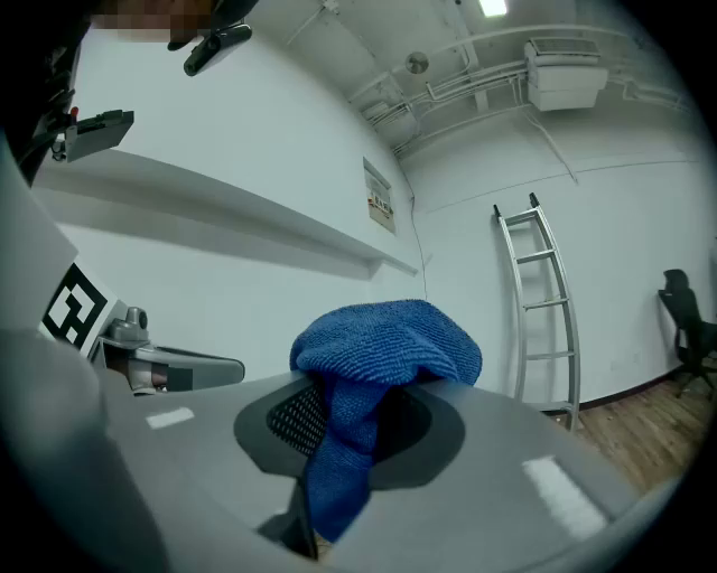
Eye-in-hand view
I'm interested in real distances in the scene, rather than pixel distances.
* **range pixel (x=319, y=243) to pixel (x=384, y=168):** 46.5 inches
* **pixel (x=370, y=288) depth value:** 45.7 inches
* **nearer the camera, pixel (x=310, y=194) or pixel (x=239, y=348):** pixel (x=239, y=348)
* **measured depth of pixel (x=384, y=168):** 56.9 inches
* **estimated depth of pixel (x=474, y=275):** 55.0 inches
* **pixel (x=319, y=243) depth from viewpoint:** 33.6 inches
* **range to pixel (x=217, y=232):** 18.9 inches
